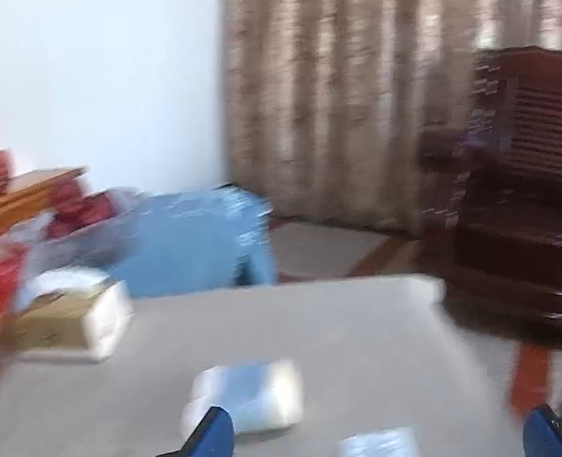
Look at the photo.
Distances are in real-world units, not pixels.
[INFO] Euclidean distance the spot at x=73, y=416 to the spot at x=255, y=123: 226.2 centimeters
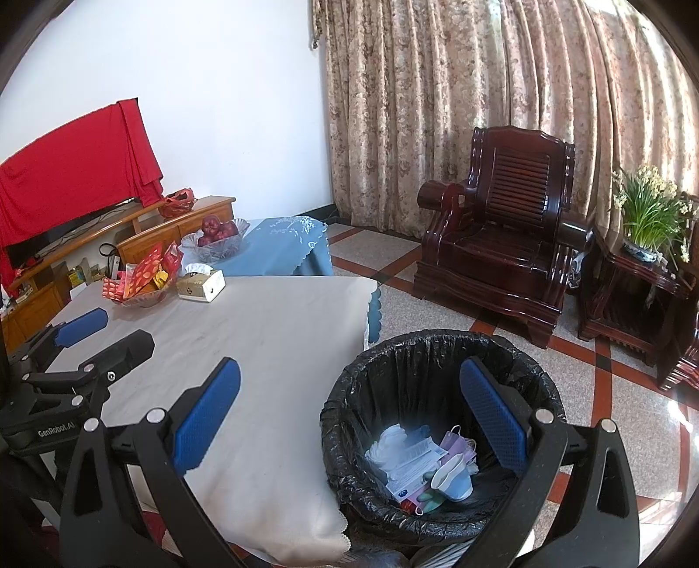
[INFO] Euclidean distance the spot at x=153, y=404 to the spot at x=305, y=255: 84.3 centimeters
